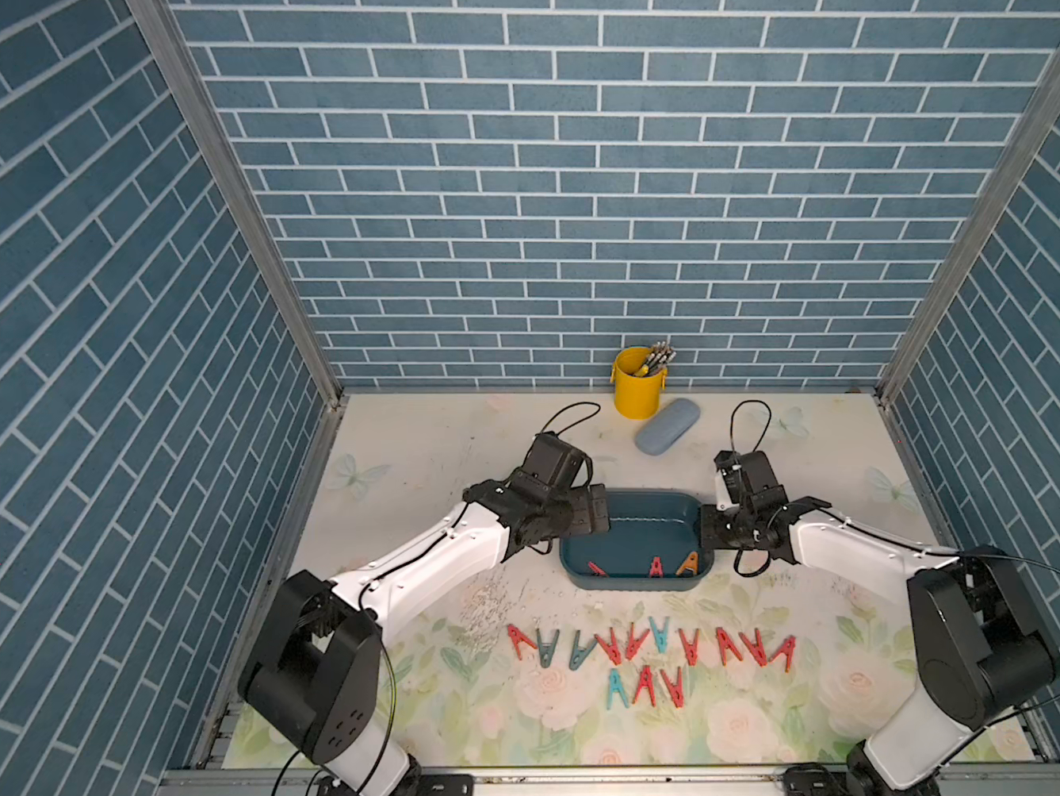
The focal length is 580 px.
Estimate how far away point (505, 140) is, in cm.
87.4
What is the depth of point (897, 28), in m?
0.766
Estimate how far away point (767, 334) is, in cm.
116.0
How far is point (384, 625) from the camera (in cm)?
47.0
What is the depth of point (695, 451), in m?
1.138
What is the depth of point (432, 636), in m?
0.897
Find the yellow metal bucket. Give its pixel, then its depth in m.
(637, 391), 1.142 m
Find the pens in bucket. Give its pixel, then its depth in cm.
(661, 355), 105.9 cm
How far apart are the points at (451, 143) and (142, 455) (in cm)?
60.3
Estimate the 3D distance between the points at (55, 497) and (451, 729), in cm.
54.2
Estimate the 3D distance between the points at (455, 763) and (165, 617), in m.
0.432
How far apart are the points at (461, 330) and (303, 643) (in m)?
0.764
